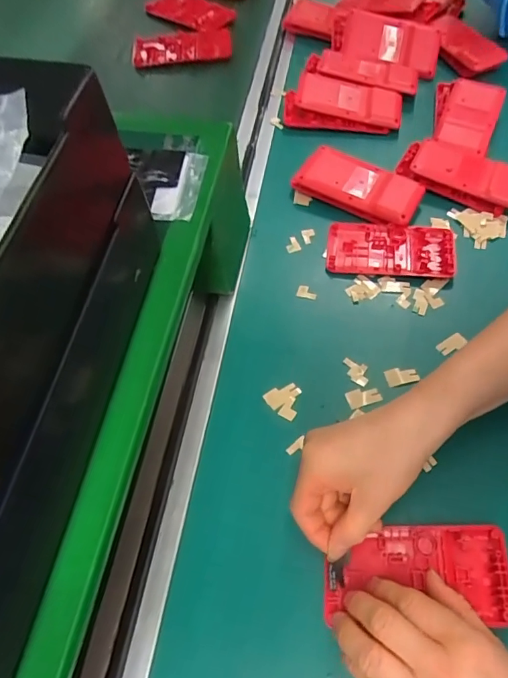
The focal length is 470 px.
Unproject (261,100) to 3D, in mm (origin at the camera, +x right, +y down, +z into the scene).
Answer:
(21, -278, 583)

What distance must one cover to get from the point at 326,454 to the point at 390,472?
40 millimetres

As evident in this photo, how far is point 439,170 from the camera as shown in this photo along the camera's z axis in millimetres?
462

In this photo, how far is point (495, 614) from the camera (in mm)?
264

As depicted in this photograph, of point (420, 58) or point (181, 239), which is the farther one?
point (420, 58)

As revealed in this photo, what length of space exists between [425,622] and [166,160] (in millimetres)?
352

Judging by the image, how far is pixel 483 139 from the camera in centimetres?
48.7

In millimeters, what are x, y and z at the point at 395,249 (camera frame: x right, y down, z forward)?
(142, -85, 440)

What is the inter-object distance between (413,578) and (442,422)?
0.353ft

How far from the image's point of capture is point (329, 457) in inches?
10.84

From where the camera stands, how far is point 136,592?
321 millimetres

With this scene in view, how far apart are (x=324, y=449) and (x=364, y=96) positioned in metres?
0.446

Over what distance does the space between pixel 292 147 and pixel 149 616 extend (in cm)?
47.1

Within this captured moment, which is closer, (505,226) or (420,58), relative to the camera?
(505,226)

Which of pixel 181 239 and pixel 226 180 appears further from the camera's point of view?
pixel 226 180

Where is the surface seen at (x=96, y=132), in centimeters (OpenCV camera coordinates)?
(-7.0, -9.9, 25.8)

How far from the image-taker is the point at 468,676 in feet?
0.680

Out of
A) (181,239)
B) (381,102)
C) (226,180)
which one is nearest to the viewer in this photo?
(181,239)

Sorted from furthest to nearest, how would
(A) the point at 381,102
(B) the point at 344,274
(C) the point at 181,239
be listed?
1. (A) the point at 381,102
2. (B) the point at 344,274
3. (C) the point at 181,239

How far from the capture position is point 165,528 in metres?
0.334

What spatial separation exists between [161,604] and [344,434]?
0.161 meters

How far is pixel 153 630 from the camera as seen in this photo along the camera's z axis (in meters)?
0.303

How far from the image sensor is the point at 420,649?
0.732ft
